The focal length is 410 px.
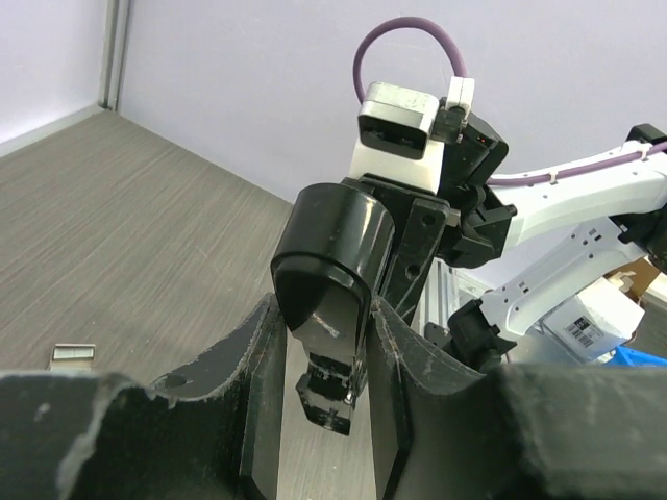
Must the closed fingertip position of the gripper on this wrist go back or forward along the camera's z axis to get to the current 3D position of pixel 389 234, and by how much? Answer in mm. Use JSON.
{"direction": "back", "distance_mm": 37}

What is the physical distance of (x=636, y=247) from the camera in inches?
17.81

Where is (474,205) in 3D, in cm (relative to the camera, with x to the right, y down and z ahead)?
(11.9, -4.0, 34.7)

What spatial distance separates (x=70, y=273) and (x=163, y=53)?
468mm

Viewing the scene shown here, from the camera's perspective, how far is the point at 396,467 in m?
0.077

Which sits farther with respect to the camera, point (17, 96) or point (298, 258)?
point (17, 96)

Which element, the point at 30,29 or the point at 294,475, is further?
the point at 30,29

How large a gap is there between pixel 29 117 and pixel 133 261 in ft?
1.091

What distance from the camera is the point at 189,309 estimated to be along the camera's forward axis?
1.794 feet

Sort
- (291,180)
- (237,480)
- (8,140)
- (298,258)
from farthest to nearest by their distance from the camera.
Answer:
(291,180) → (8,140) → (298,258) → (237,480)

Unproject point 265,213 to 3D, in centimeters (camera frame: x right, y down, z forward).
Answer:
(-13.0, -7.4, 77.3)

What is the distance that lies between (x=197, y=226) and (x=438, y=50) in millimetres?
487

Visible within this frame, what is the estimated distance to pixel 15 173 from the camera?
1.911ft

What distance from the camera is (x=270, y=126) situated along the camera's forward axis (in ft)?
2.609

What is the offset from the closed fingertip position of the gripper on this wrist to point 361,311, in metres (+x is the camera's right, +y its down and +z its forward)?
(0.010, -0.003, -0.042)

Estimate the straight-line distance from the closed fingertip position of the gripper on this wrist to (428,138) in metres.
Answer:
0.138

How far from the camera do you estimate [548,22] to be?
0.608 m

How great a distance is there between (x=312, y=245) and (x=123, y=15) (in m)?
0.835

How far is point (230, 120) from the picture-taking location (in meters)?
0.803

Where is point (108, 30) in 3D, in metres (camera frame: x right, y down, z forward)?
(-0.407, -0.400, 0.729)

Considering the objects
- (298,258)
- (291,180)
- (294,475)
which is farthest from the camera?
(291,180)

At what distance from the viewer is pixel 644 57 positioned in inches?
23.86

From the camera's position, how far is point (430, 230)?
24.9 cm

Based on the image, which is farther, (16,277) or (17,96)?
(17,96)

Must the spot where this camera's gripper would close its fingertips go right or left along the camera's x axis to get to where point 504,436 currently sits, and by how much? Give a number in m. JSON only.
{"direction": "right", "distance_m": 0.019}

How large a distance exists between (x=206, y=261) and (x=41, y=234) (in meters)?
0.214

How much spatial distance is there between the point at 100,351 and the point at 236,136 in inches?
19.85
